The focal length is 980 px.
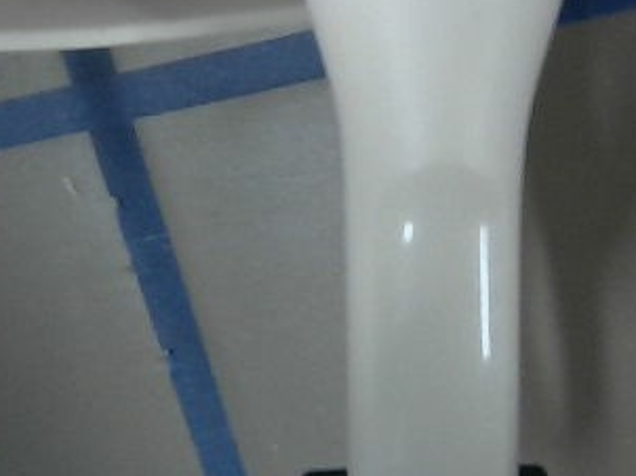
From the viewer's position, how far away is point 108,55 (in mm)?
194

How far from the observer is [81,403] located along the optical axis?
229 mm

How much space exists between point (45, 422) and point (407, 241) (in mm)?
138

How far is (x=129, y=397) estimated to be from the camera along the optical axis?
8.94 inches

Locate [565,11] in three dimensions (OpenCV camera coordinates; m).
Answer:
(0.047, -0.043, 0.181)

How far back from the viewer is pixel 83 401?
22.9 cm

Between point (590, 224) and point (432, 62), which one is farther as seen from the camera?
point (590, 224)

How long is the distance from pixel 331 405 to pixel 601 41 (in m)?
0.099

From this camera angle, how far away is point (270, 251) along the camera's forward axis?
0.209 m

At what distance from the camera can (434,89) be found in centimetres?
11.8

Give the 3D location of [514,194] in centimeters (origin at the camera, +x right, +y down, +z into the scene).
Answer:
(2.6, -0.6, 12.6)

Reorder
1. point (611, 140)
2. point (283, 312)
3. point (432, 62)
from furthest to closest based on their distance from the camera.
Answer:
1. point (283, 312)
2. point (611, 140)
3. point (432, 62)

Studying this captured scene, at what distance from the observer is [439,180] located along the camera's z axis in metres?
0.121

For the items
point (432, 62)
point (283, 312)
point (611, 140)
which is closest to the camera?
point (432, 62)

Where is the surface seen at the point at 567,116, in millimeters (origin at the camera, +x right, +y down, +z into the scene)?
(49, -24, 190)

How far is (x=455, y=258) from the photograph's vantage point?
12.3cm

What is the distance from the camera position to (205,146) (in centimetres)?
20.0

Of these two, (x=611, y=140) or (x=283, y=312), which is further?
(x=283, y=312)

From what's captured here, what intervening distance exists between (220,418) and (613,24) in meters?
0.122

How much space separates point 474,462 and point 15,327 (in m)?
0.128

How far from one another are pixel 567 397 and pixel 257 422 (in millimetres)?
70

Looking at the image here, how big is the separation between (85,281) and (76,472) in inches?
2.03
